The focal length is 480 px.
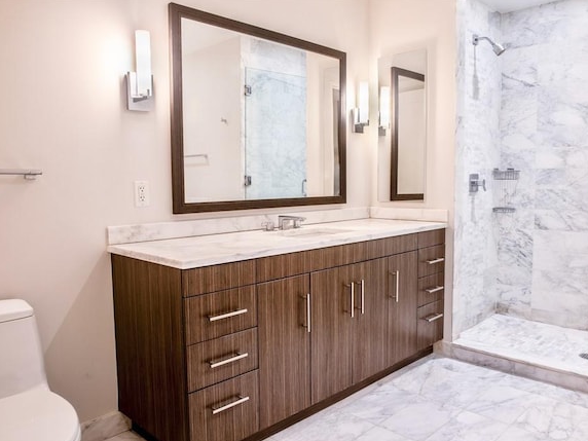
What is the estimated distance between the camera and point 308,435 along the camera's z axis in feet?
7.20

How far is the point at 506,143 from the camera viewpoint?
3.88 m

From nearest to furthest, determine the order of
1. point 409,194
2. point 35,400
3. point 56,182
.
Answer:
point 35,400
point 56,182
point 409,194

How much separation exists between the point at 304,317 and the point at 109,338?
0.90m

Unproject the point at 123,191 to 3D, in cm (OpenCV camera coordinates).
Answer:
(-78, -13, 222)

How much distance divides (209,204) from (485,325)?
239cm

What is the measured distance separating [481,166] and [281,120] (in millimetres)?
1742

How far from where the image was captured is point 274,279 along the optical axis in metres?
2.06

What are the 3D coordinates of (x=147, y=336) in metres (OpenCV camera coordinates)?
(-0.60, 0.48, 1.99)

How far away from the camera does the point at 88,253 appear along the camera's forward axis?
2.12m

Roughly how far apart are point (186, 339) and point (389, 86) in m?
2.35

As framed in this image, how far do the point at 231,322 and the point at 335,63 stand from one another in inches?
78.4

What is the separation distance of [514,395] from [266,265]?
5.21ft

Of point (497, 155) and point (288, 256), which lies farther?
point (497, 155)

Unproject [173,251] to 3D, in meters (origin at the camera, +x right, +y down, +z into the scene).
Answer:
(-0.49, 0.13, 1.97)

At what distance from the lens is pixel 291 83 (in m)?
2.88

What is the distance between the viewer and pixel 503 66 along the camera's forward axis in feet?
12.7

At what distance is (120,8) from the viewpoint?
216 cm

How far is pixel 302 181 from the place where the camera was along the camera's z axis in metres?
2.99

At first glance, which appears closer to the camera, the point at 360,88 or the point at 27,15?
the point at 27,15

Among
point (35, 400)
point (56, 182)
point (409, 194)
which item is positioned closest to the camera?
point (35, 400)

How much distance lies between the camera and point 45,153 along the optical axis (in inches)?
78.2

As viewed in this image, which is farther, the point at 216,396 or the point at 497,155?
the point at 497,155
